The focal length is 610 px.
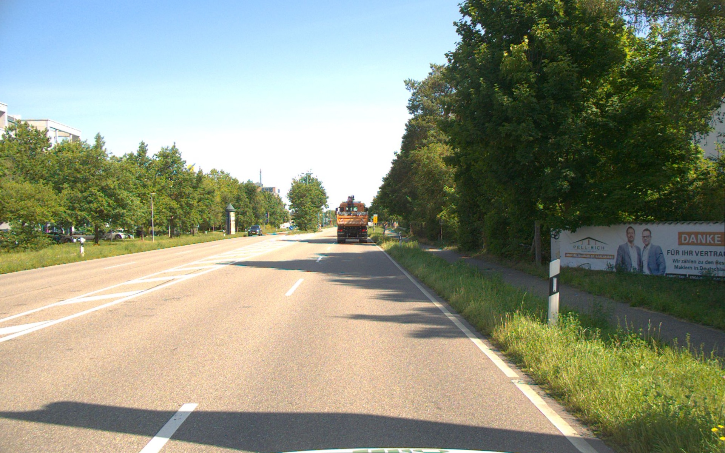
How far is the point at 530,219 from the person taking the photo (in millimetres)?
23149

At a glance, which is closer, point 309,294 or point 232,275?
point 309,294

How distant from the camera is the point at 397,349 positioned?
736 cm

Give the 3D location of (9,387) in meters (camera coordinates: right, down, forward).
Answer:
(-3.39, 1.48, 5.76)

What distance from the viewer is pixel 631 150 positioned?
18.4 m

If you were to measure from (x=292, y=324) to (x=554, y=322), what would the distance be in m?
3.91

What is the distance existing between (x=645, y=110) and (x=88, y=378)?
666 inches

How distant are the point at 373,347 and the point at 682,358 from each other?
11.2 feet

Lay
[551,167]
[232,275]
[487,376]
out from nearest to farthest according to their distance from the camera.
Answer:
[487,376]
[232,275]
[551,167]

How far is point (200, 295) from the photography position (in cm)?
1310

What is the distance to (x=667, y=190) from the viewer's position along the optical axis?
18.6 metres

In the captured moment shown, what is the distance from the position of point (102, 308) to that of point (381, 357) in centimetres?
636

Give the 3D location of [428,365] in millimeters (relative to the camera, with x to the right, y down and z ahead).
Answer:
(648, 1475, 6604)

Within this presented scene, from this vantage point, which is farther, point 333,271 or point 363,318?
point 333,271

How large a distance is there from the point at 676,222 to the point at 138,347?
15.3m

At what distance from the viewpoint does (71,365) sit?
6576 mm

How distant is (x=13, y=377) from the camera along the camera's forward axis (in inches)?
237

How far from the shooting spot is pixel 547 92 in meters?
17.9

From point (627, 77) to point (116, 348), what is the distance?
1851cm

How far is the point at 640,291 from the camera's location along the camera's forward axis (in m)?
12.5

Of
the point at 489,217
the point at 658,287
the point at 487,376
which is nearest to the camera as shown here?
the point at 487,376

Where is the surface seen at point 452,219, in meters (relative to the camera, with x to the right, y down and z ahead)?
(5.28, -0.21, 38.55)

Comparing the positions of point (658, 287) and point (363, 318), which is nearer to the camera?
point (363, 318)
